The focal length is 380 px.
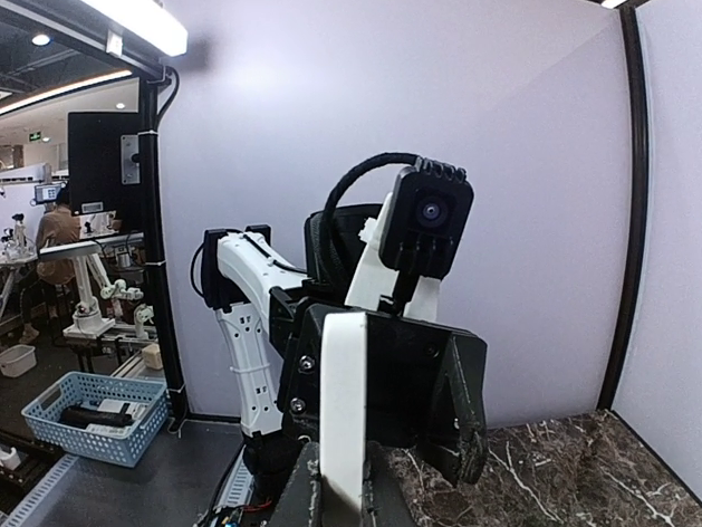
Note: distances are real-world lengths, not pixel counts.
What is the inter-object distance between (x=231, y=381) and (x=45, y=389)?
7.178 ft

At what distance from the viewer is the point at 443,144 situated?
2.166ft

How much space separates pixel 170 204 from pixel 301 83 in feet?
1.10

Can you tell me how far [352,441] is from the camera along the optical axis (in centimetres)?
7.7

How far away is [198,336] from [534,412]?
0.77 m

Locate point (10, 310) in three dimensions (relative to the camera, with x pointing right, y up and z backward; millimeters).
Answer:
(-3008, -423, -2428)

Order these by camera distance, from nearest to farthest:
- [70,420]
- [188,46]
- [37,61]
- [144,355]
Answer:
[188,46] → [70,420] → [144,355] → [37,61]

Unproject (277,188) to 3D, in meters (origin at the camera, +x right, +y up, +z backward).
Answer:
(-0.132, 0.135, -0.669)

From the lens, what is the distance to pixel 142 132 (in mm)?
620

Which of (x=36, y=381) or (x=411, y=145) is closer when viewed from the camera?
(x=411, y=145)

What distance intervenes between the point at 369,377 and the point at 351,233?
11.0 cm

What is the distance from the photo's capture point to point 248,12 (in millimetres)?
591

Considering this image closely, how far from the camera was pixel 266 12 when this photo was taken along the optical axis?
0.59 metres

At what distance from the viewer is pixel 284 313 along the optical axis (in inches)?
12.61

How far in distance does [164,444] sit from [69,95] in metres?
4.80

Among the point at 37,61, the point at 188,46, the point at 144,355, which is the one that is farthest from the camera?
the point at 37,61

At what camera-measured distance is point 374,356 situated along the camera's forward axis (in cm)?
18.5

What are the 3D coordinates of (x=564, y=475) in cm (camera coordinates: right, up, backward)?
(39.5, -38.7, -55.5)

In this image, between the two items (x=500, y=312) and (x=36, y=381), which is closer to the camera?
(x=500, y=312)

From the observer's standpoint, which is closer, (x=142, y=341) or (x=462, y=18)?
(x=462, y=18)

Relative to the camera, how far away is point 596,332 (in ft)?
2.47

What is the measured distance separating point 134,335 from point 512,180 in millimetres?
1197

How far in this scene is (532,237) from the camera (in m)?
0.70
